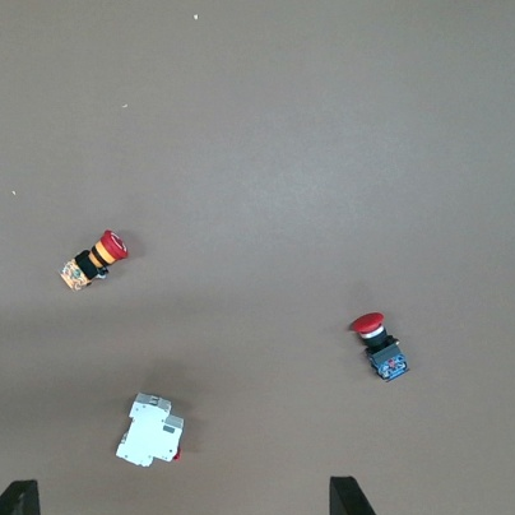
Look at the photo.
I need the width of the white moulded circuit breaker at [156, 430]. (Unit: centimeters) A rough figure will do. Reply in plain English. To fit around the white moulded circuit breaker at [156, 430], the fingers should spread 6 centimeters.
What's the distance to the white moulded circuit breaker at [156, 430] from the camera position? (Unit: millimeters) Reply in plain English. The white moulded circuit breaker at [156, 430] sits 588 millimeters from the camera.
